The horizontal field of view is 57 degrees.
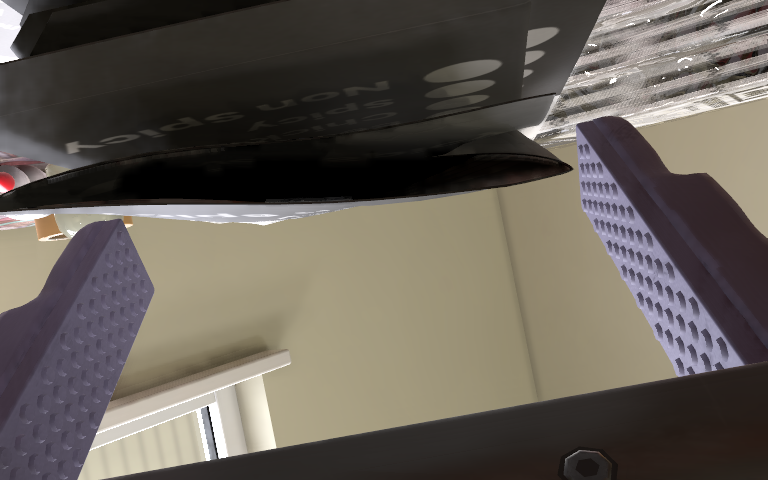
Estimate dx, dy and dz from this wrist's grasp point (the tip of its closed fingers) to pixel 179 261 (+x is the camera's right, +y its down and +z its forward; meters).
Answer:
(-0.351, 0.044, 1.081)

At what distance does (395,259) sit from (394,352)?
221 mm

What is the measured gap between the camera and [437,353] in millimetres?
1763

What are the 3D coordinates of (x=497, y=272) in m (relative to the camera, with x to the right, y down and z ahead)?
(0.329, 0.094, 2.040)

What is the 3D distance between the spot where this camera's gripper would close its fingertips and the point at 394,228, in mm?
1554

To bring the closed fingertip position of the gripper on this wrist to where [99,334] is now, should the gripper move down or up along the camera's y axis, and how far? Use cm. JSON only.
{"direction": "down", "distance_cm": 2.4}

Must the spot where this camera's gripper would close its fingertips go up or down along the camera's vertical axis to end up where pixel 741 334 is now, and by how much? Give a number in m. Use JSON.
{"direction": "down", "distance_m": 0.018}

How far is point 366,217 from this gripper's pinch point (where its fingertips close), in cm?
148.2

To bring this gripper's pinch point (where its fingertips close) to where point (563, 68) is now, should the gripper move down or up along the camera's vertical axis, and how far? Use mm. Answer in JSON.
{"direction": "up", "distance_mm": 21}

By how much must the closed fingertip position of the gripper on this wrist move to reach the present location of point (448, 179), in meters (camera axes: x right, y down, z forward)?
(0.016, -0.002, -0.055)

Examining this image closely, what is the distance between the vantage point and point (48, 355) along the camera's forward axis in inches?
4.49

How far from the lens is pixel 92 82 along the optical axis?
0.062 meters

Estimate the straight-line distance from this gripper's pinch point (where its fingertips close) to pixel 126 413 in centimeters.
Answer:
101.4

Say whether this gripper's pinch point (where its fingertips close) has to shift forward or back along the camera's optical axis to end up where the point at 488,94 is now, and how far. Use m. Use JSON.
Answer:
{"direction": "back", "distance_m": 0.049}

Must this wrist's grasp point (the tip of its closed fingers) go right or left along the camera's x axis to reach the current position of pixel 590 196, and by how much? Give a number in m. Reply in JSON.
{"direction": "right", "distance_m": 0.048}

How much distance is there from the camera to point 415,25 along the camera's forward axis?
0.208 feet

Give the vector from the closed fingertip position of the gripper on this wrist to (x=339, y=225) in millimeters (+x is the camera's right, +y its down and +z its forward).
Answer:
(-92, -26, 1407)

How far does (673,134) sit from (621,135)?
179.1 centimetres

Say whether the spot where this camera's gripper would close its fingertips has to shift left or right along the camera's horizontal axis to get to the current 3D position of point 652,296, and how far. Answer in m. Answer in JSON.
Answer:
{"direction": "right", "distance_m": 0.050}

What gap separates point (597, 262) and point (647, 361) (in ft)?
0.962
